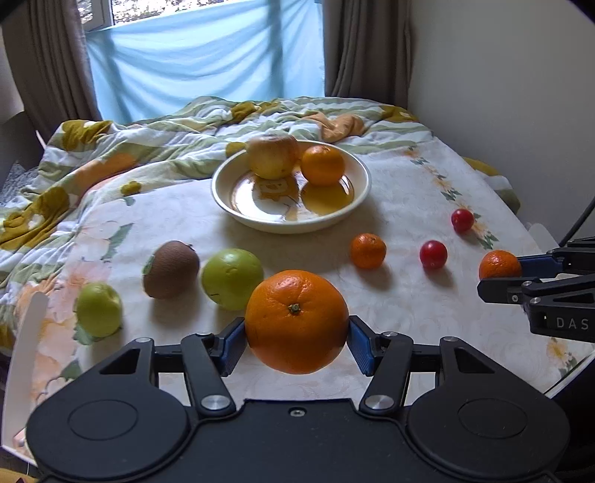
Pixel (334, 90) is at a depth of 1277 mm.
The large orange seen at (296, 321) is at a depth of 121 mm.
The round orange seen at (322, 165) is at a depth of 324 mm.
